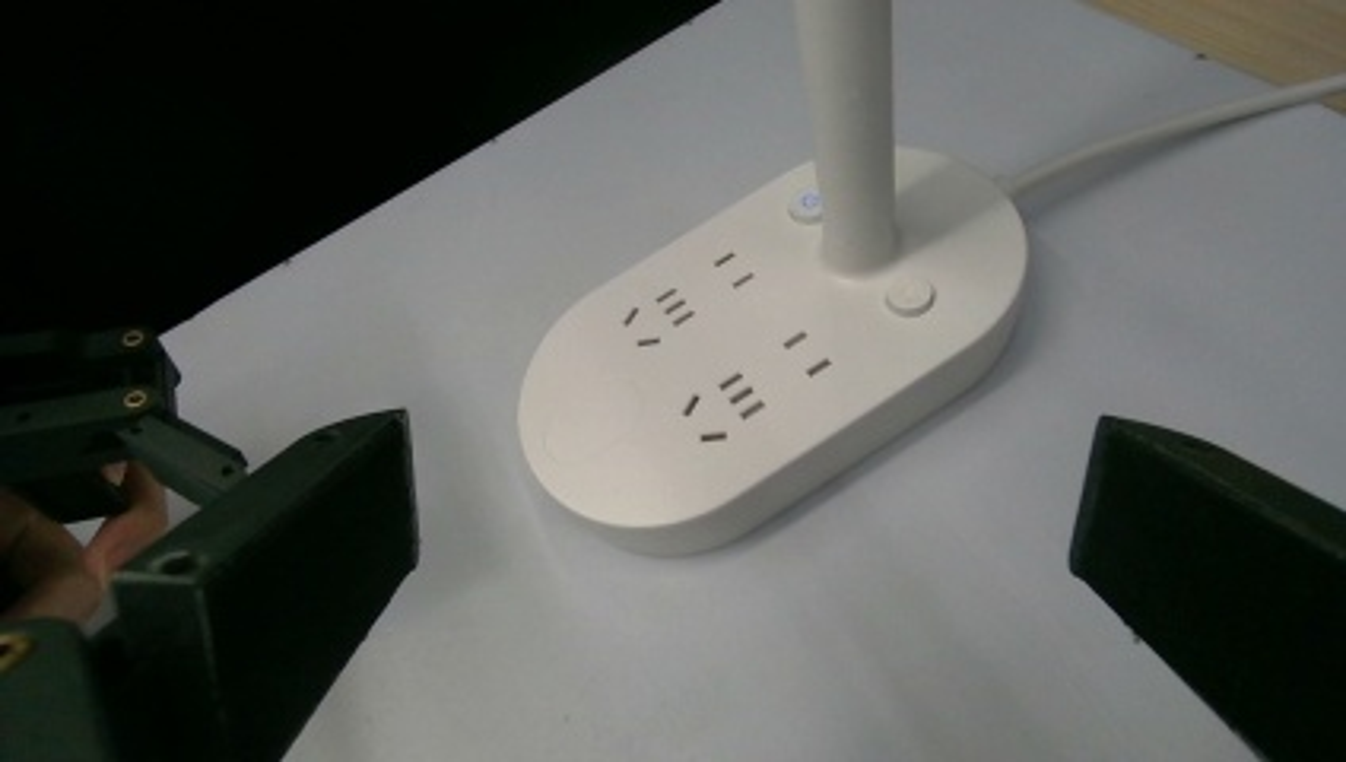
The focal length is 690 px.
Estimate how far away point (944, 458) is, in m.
0.219
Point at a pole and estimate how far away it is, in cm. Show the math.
Pixel: (849, 131)
Edges: (816, 138), (892, 135)
Size in the image = √((892 - 816)² + (138 - 135)²) = 76 px
True size ≈ 2.1 cm
Depth = focal length × true size / size in the image = 690 × 2.1 / 76 = 19.1 cm
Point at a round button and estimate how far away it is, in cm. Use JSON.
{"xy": [912, 293], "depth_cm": 21.6}
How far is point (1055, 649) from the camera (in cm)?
18.4
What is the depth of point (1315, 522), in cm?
6.3
